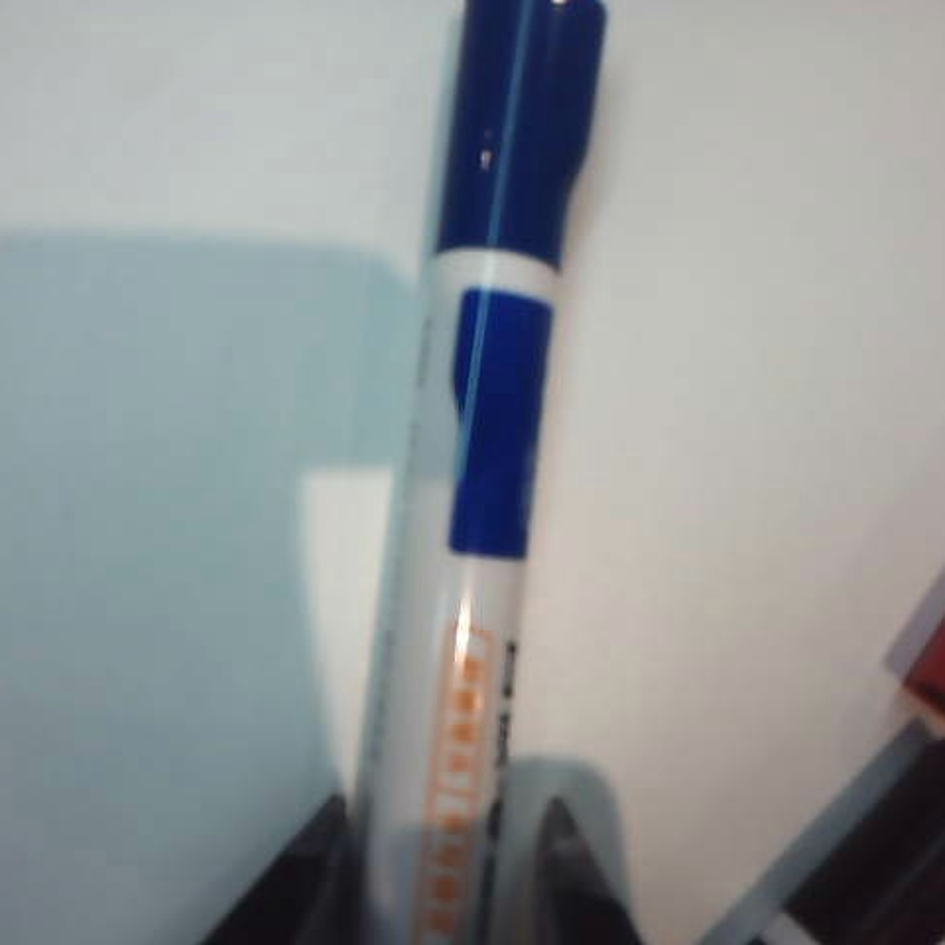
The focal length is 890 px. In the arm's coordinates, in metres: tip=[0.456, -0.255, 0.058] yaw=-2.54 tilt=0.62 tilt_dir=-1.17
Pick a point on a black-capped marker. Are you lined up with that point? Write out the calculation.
Black-capped marker: pixel (912, 871)
Spot straight below the gripper: (445, 832)
Gap right in the picture ≈ 0.055 m
Gap up in the picture ≈ -0.005 m
Picture right, in the arm's axes = (cos(yaw), sin(yaw)) = (cos(-2.54), sin(-2.54)) = (-0.824, -0.566)
Picture up, in the arm's axes = (-sin(yaw), cos(yaw)) = (0.566, -0.824)
Move = gap right × picture right + gap up × picture up = 0.055 × (-0.824, -0.566) + (-0.005) × (0.566, -0.824) = (-0.048, -0.027) m
New position = tip + move = (0.456, -0.255) + (-0.048, -0.027) = (0.408, -0.282) m
Distance to move = √((-0.048)² + (-0.027)²) = 0.055 m
Lined up (within 0.02 m)? 0.055 ≥ 0.02, so no
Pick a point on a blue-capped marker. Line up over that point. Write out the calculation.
Blue-capped marker: pixel (530, 50)
Spot straight below the gripper: (445, 832)
Gap right in the picture ≈ 0.006 m
Gap up in the picture ≈ 0.082 m
Picture right, in the arm's axes = (cos(yaw), sin(yaw)) = (cos(-2.54), sin(-2.54)) = (-0.824, -0.566)
Picture up, in the arm's axes = (-sin(yaw), cos(yaw)) = (0.566, -0.824)
Move = gap right × picture right + gap up × picture up = 0.006 × (-0.824, -0.566) + 0.082 × (0.566, -0.824) = (0.041, -0.071) m
New position = tip + move = (0.456, -0.255) + (0.041, -0.071) = (0.497, -0.326) m
Distance to move = √(0.041² + (-0.071)²) = 0.082 m
Lined up to begin with (within 0.02 m)? 0.082 ≥ 0.02, so no
